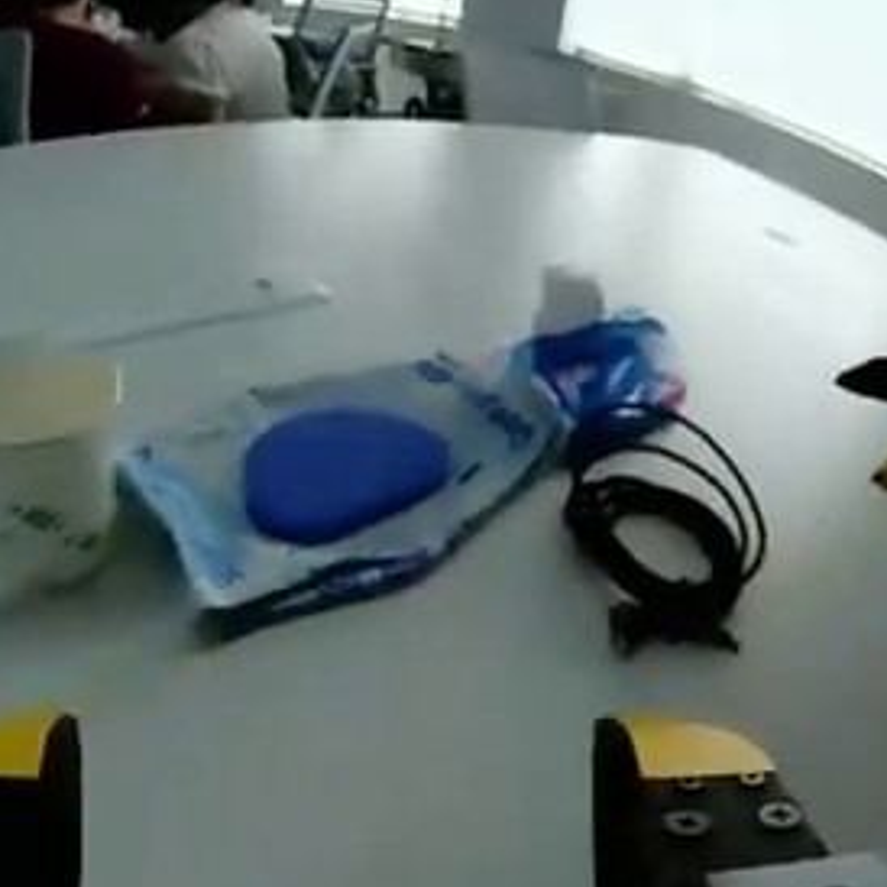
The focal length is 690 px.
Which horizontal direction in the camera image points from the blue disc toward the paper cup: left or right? left
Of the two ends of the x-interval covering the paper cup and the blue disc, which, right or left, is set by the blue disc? right
